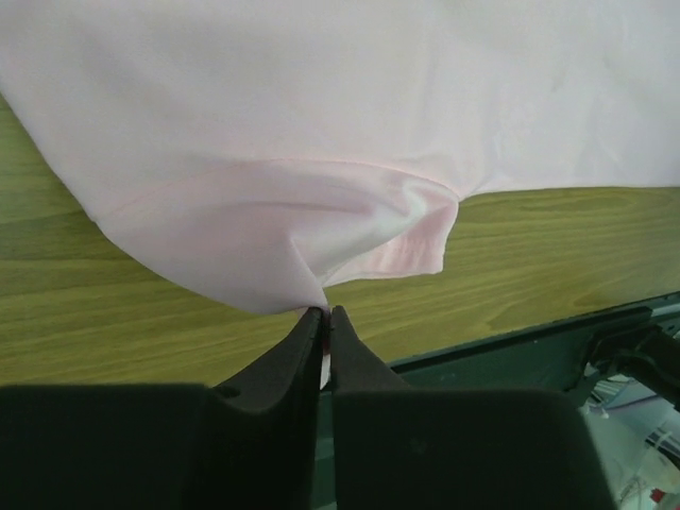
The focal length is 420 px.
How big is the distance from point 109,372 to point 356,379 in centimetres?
16.6

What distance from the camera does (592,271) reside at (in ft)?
1.191

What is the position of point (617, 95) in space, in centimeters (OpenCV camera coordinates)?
(18.1, -10.9, 27.1)

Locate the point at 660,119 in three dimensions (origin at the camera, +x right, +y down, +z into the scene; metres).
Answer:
(0.236, -0.104, 0.305)

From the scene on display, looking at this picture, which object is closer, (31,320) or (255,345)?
(31,320)

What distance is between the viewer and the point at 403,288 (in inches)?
10.31

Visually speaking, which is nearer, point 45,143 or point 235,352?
point 45,143

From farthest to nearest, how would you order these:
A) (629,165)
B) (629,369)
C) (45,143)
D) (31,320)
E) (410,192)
(629,369) → (629,165) → (410,192) → (31,320) → (45,143)

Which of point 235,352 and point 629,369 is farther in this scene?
point 629,369

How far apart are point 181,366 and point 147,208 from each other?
89 mm

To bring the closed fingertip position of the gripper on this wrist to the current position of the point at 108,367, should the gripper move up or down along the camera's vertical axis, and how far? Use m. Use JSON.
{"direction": "down", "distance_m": 0.032}

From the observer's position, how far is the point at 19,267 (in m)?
0.159

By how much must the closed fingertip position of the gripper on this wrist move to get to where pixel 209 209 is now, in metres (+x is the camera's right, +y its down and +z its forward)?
(-0.050, -0.040, 0.027)

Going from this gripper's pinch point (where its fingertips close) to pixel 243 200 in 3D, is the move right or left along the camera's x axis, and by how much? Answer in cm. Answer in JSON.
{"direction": "left", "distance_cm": 3.7}

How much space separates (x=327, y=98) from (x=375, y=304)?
0.127 m

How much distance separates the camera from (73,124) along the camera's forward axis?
0.477ft

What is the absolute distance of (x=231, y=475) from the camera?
0.042 metres

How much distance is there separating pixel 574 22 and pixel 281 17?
170 mm

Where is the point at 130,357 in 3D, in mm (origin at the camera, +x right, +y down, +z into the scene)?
(-102, 47, 199)

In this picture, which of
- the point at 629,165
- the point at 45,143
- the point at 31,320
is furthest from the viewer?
the point at 629,165

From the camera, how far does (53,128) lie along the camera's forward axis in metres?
0.143

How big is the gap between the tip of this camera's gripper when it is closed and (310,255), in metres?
0.047

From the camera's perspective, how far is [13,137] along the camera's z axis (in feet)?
0.459

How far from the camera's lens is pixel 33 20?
128mm

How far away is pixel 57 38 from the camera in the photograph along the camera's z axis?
133 mm

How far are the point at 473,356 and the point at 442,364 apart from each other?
0.032 meters
